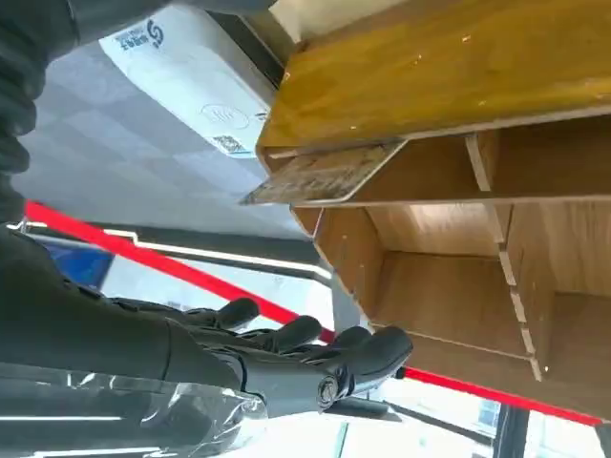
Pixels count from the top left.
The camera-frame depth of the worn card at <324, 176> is 15 cm.
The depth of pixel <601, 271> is 21 cm.
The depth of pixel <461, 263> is 25 cm.
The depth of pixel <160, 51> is 21 cm.
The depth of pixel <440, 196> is 16 cm.
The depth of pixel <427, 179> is 17 cm.
